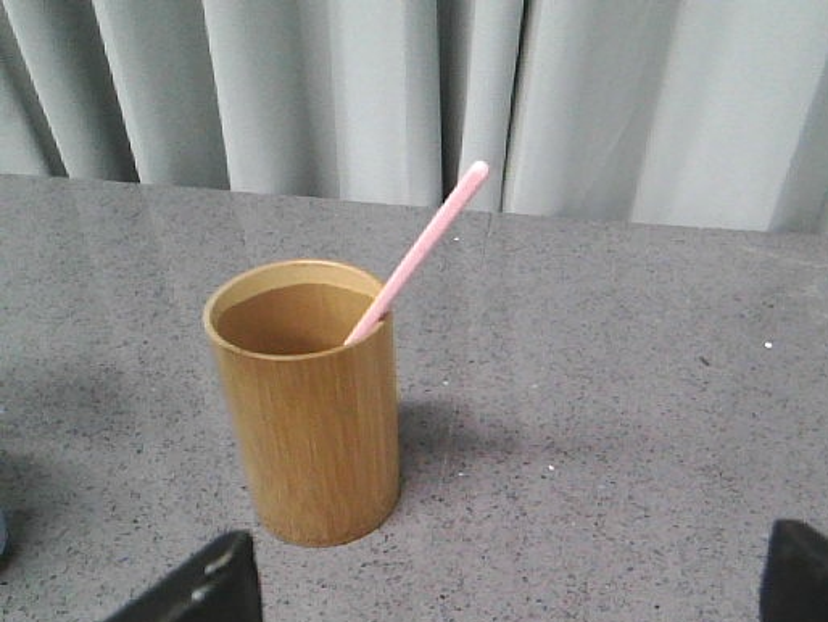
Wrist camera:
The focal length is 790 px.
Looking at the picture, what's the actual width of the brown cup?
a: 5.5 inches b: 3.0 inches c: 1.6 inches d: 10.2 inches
b
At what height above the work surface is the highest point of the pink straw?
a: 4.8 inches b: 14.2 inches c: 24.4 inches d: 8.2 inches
d
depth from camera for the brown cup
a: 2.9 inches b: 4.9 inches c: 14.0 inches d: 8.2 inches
c
